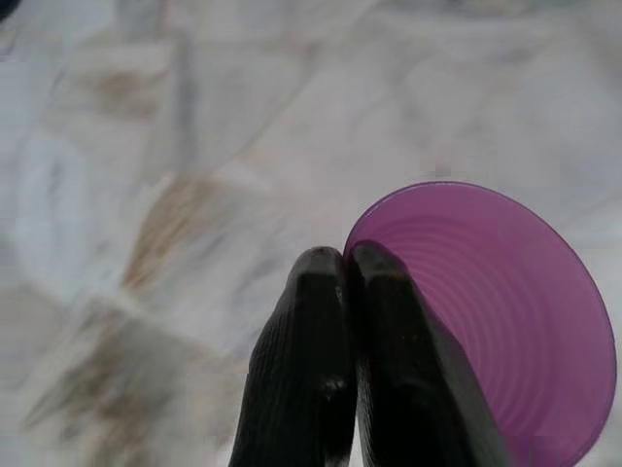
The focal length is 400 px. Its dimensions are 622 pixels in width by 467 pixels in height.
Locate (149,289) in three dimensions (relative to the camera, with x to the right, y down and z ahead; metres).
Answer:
(-0.344, 0.121, 0.825)

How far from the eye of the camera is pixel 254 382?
0.062 metres

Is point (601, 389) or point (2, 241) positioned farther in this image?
point (2, 241)

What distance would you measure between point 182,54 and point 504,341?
100.5cm

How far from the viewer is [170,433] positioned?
0.783m

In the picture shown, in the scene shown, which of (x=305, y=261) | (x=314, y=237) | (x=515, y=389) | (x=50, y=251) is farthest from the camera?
(x=50, y=251)

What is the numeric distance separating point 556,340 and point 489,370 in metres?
0.021

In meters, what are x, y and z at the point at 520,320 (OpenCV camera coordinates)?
(0.063, 0.027, 0.118)

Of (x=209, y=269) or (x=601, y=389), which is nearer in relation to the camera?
(x=601, y=389)

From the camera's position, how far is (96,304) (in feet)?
2.788

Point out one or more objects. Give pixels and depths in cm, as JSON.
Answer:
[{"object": "purple translucent plastic cup", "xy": [496, 320], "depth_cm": 12.3}]

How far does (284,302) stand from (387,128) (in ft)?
2.496

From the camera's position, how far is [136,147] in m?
0.907

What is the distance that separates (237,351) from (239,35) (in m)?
0.700

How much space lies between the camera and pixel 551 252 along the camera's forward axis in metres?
0.121

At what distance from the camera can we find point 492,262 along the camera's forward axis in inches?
4.92

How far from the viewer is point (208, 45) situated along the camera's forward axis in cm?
92.1

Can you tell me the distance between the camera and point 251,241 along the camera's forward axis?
792mm
